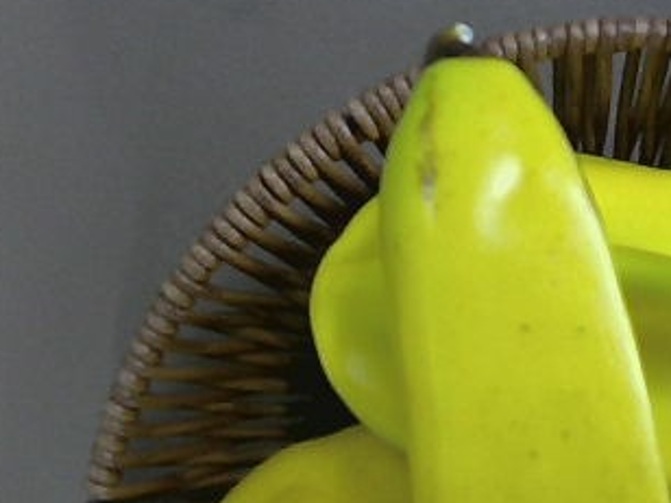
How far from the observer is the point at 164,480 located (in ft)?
0.708

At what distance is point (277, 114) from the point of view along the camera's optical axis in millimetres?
240

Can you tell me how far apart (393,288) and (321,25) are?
10.5cm

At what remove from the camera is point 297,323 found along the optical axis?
0.227m

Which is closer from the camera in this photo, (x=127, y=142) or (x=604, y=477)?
(x=604, y=477)

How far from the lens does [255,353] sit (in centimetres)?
22.4

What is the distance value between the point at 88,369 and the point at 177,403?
0.148 ft

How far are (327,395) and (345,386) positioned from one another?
51mm

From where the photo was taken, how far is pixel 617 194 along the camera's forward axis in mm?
187

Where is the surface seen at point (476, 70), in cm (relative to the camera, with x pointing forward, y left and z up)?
(15.4, -2.2, 2.8)

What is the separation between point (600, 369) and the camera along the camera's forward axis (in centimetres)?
13.6

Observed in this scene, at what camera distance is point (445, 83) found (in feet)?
0.504

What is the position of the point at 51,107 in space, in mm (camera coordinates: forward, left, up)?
(242, 66, 34)

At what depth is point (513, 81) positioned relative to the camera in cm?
15.2

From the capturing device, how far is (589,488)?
0.135 m

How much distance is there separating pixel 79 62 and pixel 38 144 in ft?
0.071

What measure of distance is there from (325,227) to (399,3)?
6.2 centimetres

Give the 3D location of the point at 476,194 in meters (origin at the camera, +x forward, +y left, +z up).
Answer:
(0.140, -0.020, 0.008)

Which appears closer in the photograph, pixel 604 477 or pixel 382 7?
pixel 604 477

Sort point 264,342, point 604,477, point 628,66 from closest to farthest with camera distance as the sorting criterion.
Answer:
point 604,477 → point 628,66 → point 264,342

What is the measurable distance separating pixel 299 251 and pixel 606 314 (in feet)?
0.288

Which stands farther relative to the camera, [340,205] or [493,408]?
[340,205]

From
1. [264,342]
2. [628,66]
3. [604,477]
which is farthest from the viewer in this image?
[264,342]
